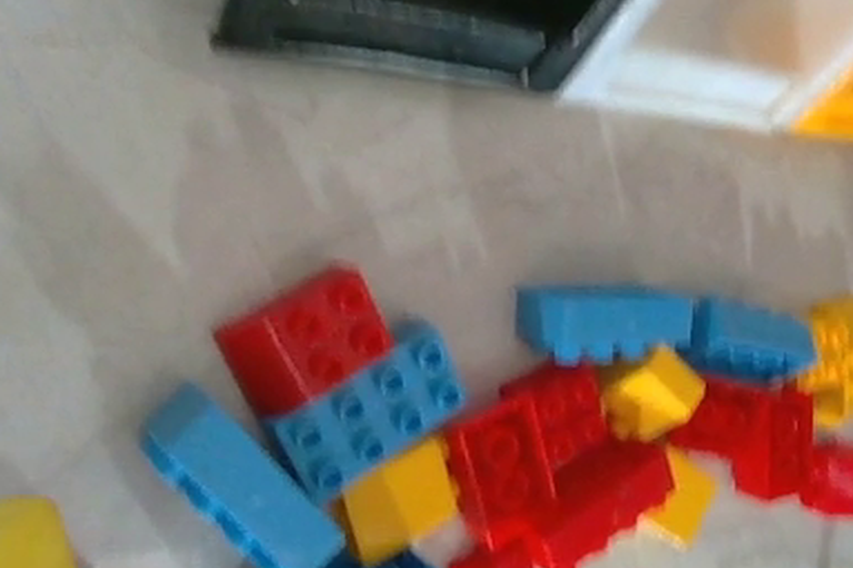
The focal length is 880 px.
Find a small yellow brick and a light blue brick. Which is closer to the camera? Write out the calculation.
Small yellow brick: pixel (675, 522), depth: about 37.0 cm
Light blue brick: pixel (408, 393), depth: about 29.4 cm
Compare the depths: 29.4 < 37.0
Closer to the camera: light blue brick
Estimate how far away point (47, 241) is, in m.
0.252
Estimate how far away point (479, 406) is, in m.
0.333
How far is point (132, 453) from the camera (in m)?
0.266
